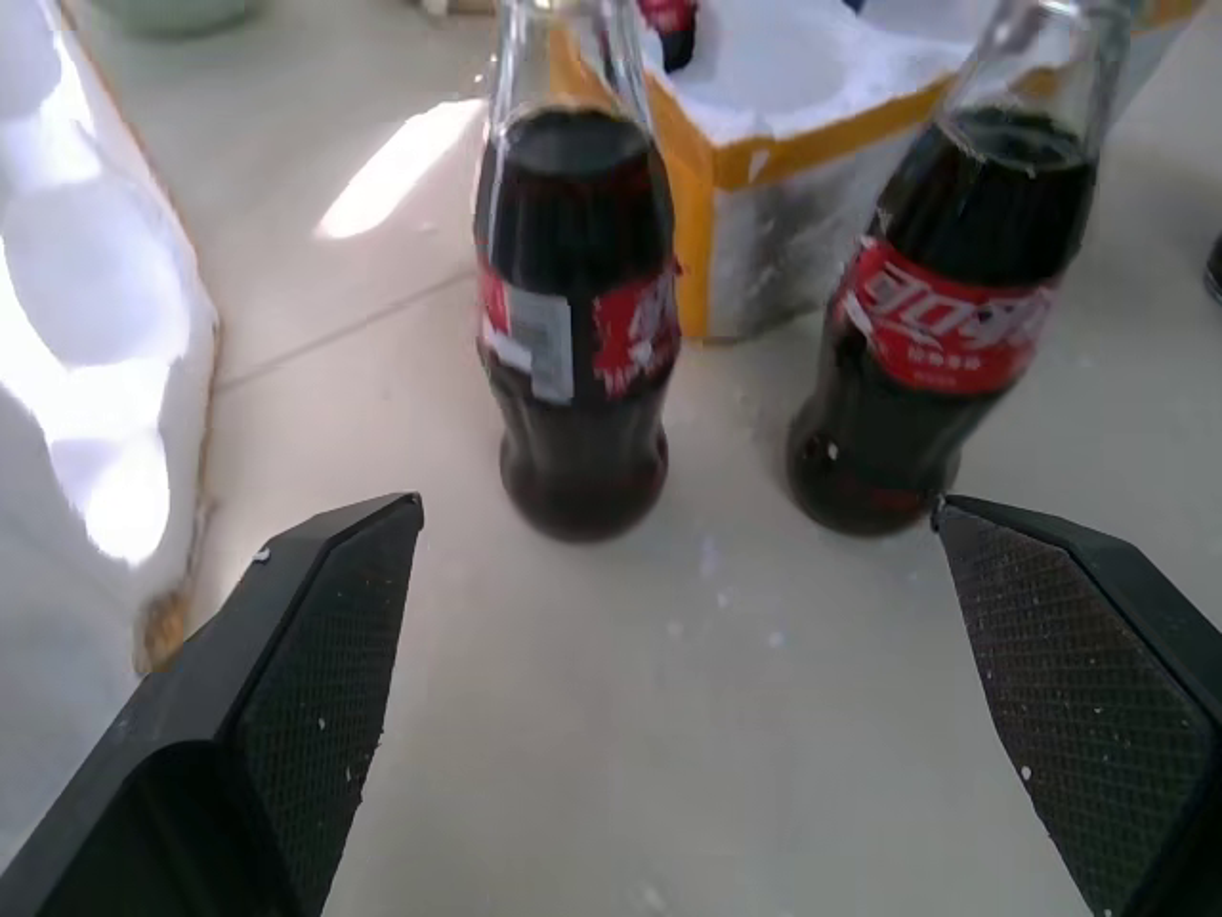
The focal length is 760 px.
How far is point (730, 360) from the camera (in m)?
0.30
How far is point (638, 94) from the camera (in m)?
0.18
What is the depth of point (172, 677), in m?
0.06
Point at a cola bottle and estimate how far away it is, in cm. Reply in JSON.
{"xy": [940, 306], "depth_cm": 18.3}
